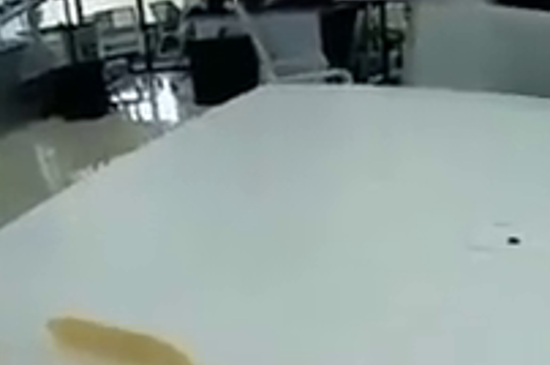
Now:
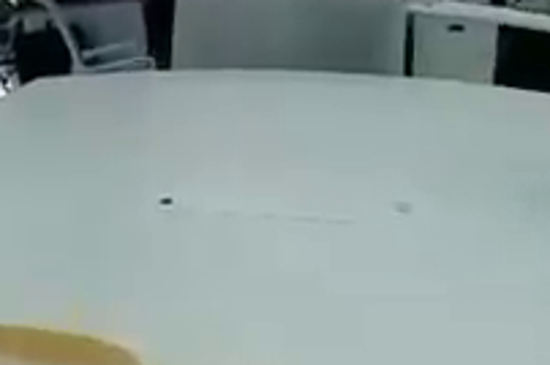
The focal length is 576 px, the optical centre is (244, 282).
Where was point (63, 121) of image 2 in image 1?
[325, 134]
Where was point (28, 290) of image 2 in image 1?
[406, 342]
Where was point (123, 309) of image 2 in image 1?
out of view
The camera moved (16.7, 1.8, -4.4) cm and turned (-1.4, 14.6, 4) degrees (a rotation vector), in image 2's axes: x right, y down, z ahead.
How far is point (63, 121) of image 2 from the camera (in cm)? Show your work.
Same point in image 1: (325, 134)
Lens distortion: too large to triangulate
Depth: about 79.4 cm
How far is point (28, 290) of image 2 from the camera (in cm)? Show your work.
Same point in image 1: (406, 342)
Lens distortion: too large to triangulate
Depth: about 39.4 cm
